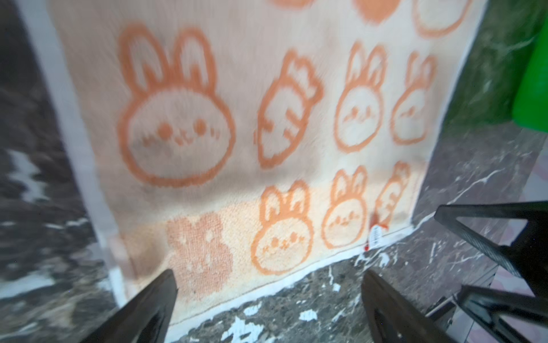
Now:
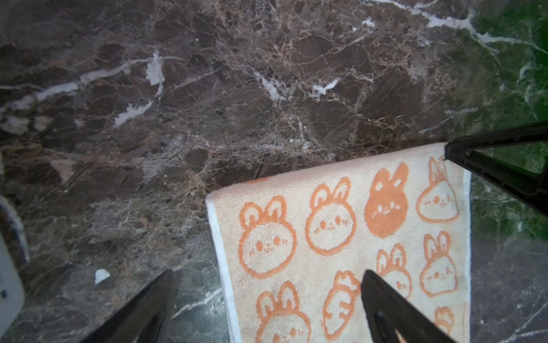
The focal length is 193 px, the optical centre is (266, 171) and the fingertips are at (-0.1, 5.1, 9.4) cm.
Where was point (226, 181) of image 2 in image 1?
out of view
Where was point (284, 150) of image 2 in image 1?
out of view
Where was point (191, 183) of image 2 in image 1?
out of view
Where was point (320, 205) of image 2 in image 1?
out of view
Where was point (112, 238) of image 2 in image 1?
out of view
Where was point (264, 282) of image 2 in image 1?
[138, 4]
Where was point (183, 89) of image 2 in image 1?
out of view
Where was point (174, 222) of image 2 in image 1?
out of view
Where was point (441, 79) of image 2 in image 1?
out of view
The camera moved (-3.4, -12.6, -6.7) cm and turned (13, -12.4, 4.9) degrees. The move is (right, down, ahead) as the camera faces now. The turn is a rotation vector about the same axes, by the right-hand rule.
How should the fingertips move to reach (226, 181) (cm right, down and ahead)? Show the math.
Same point in image 1: out of view, so can't triangulate
Depth by eye ≈ 15.4 cm
Right of the camera = (x - centre x) · depth / focal length = (226 - 266) · 15.4 / 193 = -3.2 cm
Down from the camera = (y - centre y) · depth / focal length = (181 - 171) · 15.4 / 193 = 0.8 cm
Offset = (right, down, depth) - fingertips = (-3.2, 0.8, 15.4) - (-0.1, 5.1, 9.4) = (-3.1, -4.3, 6.0) cm
Between the fingers? no
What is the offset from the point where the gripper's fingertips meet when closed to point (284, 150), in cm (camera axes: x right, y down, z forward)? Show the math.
Same point in image 1: out of view, so can't triangulate
Depth by eye ≈ 16.3 cm
Right of the camera ≈ 1.5 cm
Down from the camera ≈ -1.6 cm
Offset = (right, down, depth) - fingertips = (1.5, -1.6, 16.3) - (-0.1, 5.1, 9.4) = (1.6, -6.7, 6.9) cm
Between the fingers? no
